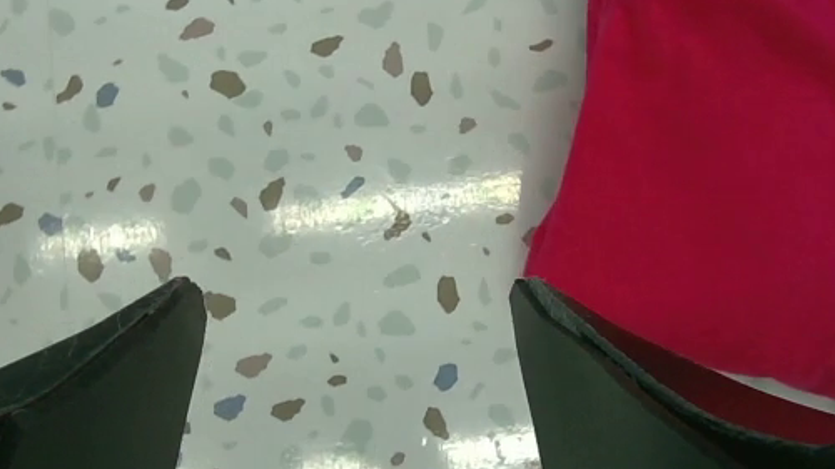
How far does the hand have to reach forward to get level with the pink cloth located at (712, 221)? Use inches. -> 4.5
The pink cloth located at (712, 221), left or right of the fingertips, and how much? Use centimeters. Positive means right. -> +16.8
